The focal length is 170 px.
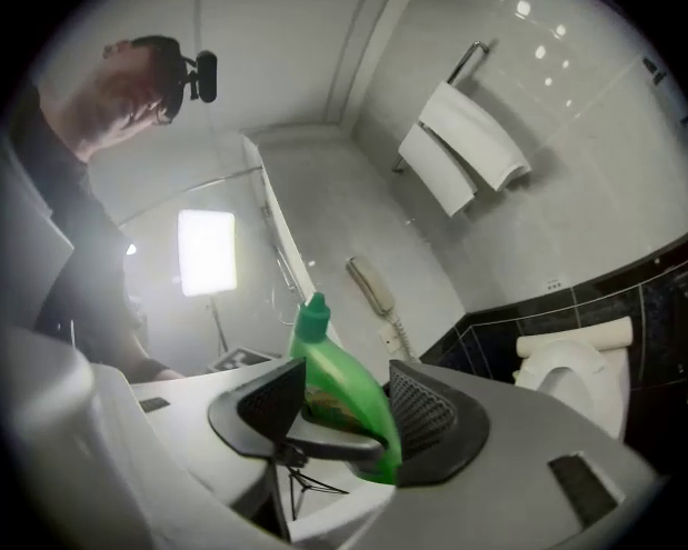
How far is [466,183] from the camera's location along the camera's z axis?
16.10 inches

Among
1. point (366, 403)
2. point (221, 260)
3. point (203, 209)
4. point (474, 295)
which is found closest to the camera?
point (366, 403)

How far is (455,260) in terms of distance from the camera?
0.65 meters

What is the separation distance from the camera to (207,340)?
86.8 cm

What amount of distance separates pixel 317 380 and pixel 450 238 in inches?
28.57

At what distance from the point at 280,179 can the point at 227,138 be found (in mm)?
435

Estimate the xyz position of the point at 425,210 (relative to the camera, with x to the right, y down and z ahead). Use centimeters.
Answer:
(36.7, -29.4, 68.8)

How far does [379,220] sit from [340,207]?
7.13 inches

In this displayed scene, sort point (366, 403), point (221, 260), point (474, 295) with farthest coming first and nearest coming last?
point (221, 260), point (474, 295), point (366, 403)

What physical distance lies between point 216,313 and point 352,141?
1.28 m

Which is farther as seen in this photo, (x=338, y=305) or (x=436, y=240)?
(x=436, y=240)

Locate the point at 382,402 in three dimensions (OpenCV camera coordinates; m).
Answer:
(0.033, 0.112, 0.125)

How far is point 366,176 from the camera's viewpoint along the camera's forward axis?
0.80 m

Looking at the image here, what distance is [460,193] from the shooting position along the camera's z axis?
1.434 ft

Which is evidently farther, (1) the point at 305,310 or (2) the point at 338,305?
(2) the point at 338,305

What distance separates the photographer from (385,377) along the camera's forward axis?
19.85 inches

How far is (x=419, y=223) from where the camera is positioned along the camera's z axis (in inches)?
29.44

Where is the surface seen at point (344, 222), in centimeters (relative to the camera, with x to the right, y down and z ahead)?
(-0.1, -21.2, 66.6)

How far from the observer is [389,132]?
2.165ft

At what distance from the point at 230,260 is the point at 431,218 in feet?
3.35

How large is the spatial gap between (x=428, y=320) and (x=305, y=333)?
611 millimetres

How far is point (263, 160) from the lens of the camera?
0.68 metres

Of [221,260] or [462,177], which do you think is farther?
[221,260]
